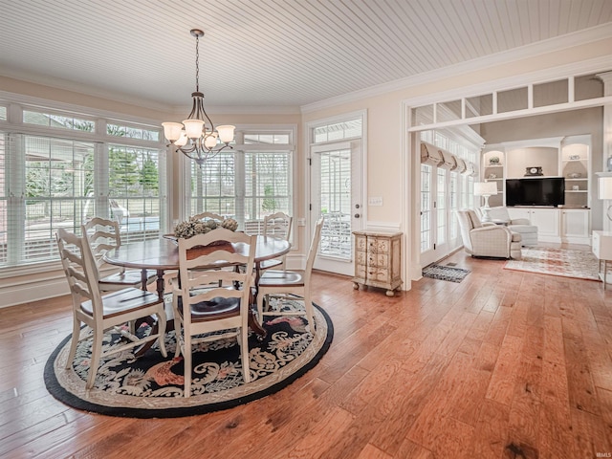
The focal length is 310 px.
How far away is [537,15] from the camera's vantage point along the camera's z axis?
8.96 ft

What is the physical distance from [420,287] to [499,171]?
7.12 meters

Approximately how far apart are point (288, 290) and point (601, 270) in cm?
501

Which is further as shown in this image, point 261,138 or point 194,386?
point 261,138

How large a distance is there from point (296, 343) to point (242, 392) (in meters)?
0.77

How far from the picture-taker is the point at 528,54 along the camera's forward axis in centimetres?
329

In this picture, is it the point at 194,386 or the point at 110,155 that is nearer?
the point at 194,386

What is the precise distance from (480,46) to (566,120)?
701cm

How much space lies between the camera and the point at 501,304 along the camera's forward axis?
11.9 ft

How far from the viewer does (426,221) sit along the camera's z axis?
5.48m

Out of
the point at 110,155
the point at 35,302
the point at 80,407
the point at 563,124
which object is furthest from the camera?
the point at 563,124

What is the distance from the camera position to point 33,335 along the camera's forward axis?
289 centimetres

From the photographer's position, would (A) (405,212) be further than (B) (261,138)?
No

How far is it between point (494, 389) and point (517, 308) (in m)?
1.88

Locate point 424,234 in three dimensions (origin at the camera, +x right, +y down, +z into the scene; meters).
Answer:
(2.04, 0.09, 5.43)

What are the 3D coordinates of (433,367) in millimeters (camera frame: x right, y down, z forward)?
(936, 1013, 2301)

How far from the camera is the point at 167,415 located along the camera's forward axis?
71.0 inches

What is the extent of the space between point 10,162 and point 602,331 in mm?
6517

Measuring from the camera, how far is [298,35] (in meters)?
3.03

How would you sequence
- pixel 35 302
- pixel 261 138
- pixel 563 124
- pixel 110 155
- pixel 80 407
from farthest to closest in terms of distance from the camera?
pixel 563 124 → pixel 261 138 → pixel 110 155 → pixel 35 302 → pixel 80 407

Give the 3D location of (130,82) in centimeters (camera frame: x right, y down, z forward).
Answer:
(-232, -194, 416)

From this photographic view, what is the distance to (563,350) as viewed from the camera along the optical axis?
253 centimetres

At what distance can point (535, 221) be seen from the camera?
8.65 m
